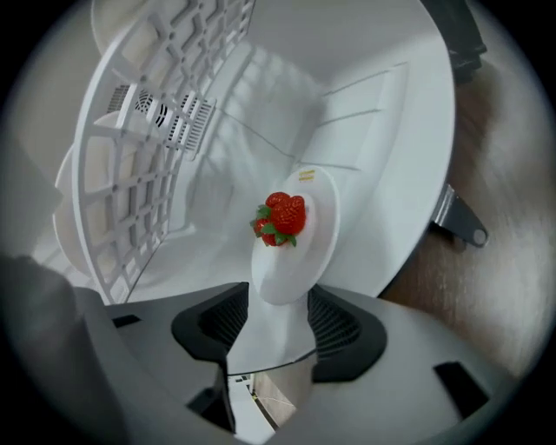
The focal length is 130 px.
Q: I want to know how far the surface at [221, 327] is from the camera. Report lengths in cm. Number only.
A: 6.0
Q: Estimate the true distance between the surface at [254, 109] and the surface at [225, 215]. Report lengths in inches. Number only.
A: 7.1
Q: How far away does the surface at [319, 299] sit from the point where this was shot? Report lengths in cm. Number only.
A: 7.6
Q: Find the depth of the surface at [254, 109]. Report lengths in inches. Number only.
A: 6.5
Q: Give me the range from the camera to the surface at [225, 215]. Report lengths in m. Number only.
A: 0.221
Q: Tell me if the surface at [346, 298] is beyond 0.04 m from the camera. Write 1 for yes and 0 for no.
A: 1
